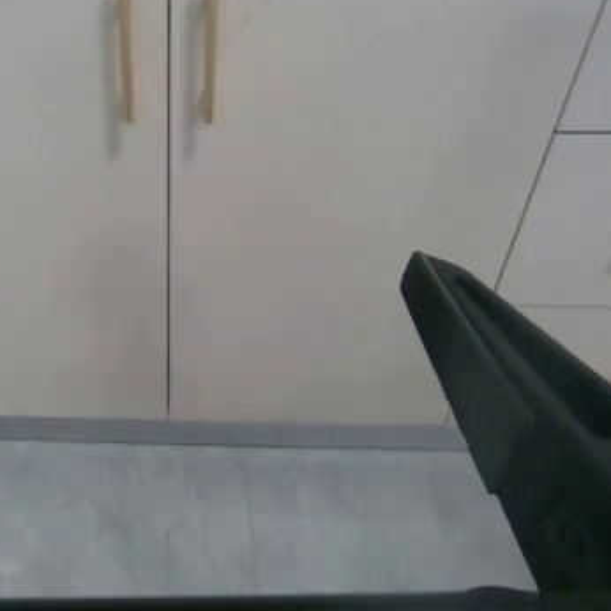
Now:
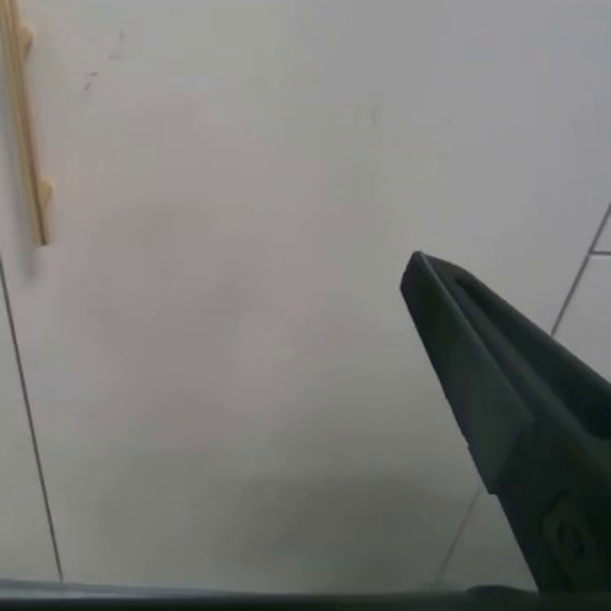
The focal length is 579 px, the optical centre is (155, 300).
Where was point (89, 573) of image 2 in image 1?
[186, 406]
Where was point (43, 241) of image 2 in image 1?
[208, 120]
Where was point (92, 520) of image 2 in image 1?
[197, 353]
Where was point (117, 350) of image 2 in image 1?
[237, 206]
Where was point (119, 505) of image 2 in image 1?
[219, 339]
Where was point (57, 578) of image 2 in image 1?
[164, 415]
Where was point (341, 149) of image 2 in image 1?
[393, 61]
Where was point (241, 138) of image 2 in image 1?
[333, 54]
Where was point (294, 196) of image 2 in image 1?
[362, 92]
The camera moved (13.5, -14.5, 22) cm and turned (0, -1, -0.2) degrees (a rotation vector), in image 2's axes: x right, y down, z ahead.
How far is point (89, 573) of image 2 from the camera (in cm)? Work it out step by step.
In image 1: (186, 406)
Lens distortion: small
With the camera's turn undone = (186, 406) rotated by (0, 1, 0.2) degrees = (196, 406)
Parallax in y = 406 − 573 = -167 px
Pixels from centre = 406 − 300 = 106 px
Depth = (focal length × move down − pixels from centre × move ahead) / parallax = (579 × (-14.5) − 106 × 22) / (-167) = (-8395.5 − 2332) / (-167) = -10727.5 / (-167) = 64.2 cm
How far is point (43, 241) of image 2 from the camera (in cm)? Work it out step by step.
In image 1: (208, 120)
Lens distortion: small
With the camera's turn undone = (208, 120) rotated by (0, 1, 0.2) degrees = (219, 120)
Parallax in x = 219 − 43 = 176 px
Pixels from centre = 219 − 155 = 64 px
Depth = (focal length × move right − pixels from centre × move ahead) / parallax = (579 × 13.5 − 64 × 22) / 176 = (7816.5 − 1408) / 176 = 6408.5 / 176 = 36.4 cm
